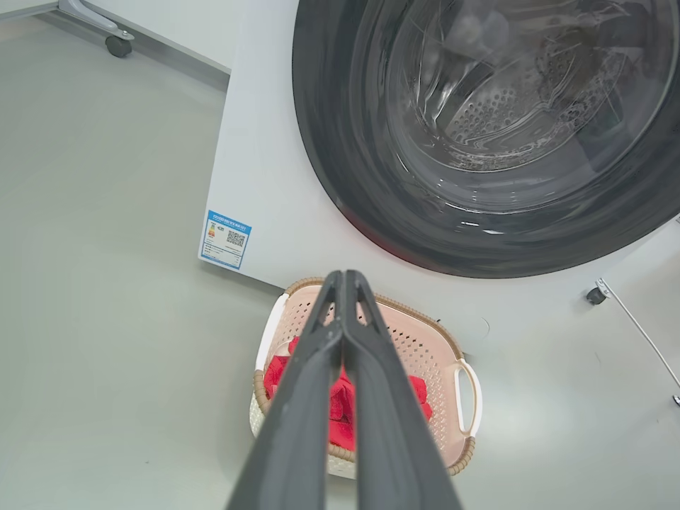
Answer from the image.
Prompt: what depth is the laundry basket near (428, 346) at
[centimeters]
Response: I'd estimate 54.8 centimeters.

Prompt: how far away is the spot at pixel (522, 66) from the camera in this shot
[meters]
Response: I'd say 0.397 meters.

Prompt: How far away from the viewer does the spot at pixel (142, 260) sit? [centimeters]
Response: Approximately 59.9 centimeters.

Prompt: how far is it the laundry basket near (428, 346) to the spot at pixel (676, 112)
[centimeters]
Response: 41.9 centimeters or so.

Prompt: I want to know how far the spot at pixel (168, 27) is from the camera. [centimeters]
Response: Approximately 109.4 centimeters.

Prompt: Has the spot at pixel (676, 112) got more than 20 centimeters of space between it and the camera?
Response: yes

